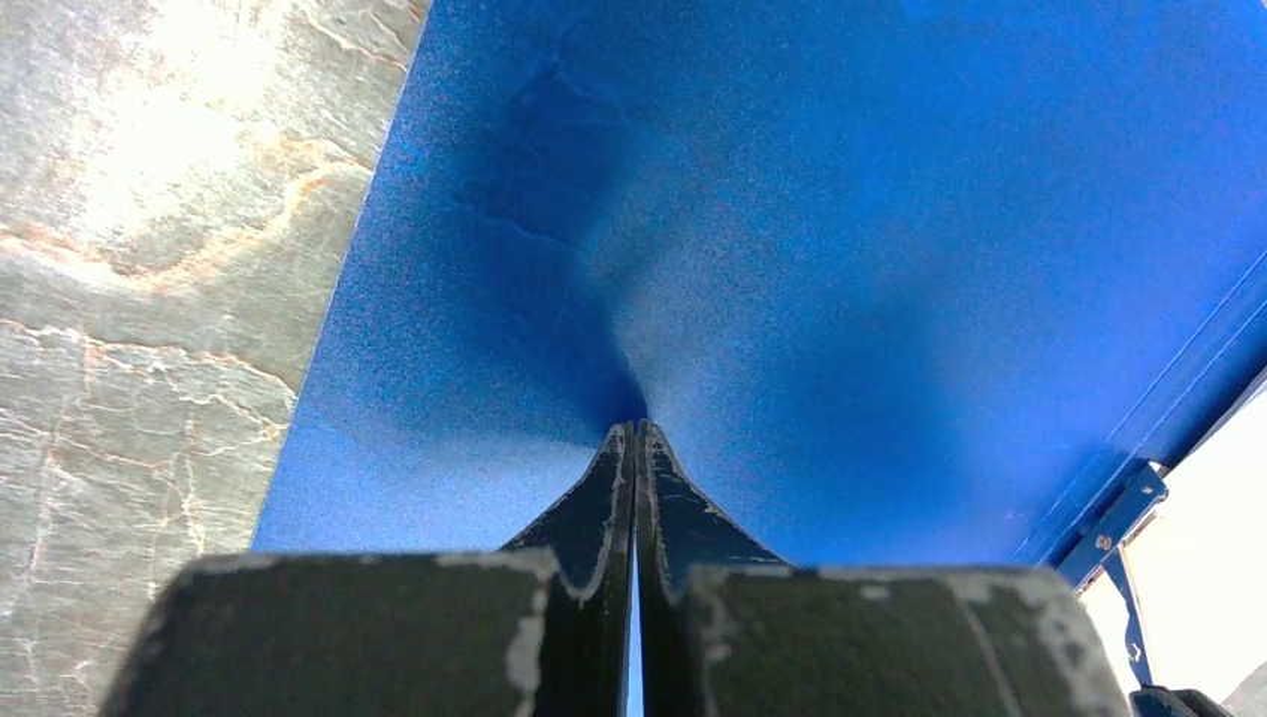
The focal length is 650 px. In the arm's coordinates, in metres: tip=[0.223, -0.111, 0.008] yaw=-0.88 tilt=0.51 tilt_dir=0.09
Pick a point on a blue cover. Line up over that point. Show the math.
Blue cover: at (855, 232)
Spot straight below the gripper: (632, 434)
Offset right in the image ≈ 0.052 m
Offset up in the image ≈ 0.044 m
Image right, in the arm's axes = (cos(yaw), sin(yaw)) = (cos(-0.88), sin(-0.88)) = (0.637, -0.771)
Image up, in the arm's axes = (-sin(yaw), cos(yaw)) = (0.771, 0.637)
Move = offset right × image right + offset up × image up = 0.052 × (0.637, -0.771) + 0.044 × (0.771, 0.637) = (0.067, -0.012) m
Goal = tip + move = (0.223, -0.111) + (0.067, -0.012) = (0.290, -0.123) m
Distance to move = √(0.067² + (-0.012)²) = 0.068 m
Lined up to begin with (within 0.02 m)? 0.068 ≥ 0.02, so no
